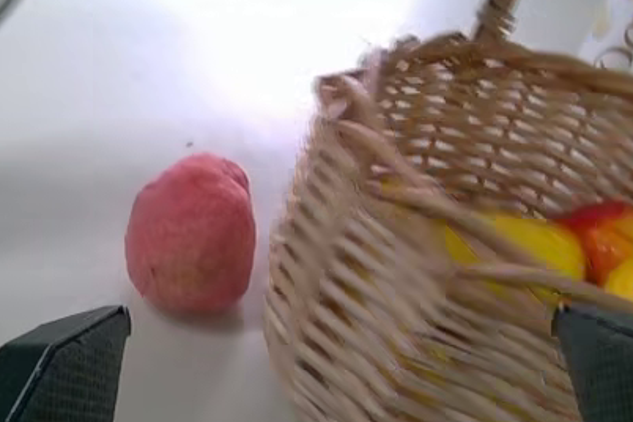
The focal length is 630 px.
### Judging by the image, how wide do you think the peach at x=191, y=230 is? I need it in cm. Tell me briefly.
The breadth of the peach at x=191, y=230 is about 5.2 centimeters.

